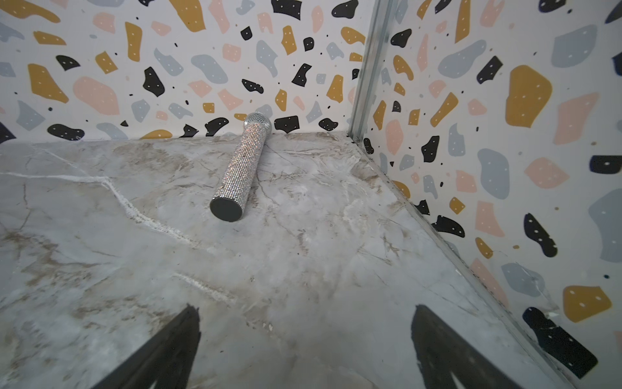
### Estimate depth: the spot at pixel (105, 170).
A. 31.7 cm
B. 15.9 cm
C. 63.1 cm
A.

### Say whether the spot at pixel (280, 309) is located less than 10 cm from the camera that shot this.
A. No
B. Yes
A.

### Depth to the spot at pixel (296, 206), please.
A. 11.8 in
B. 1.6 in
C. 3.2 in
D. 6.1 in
A.

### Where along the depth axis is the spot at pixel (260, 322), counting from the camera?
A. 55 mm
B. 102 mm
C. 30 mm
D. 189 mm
D.

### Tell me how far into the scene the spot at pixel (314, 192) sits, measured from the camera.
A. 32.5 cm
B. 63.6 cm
A.

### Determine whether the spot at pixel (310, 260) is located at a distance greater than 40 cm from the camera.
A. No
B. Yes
A.

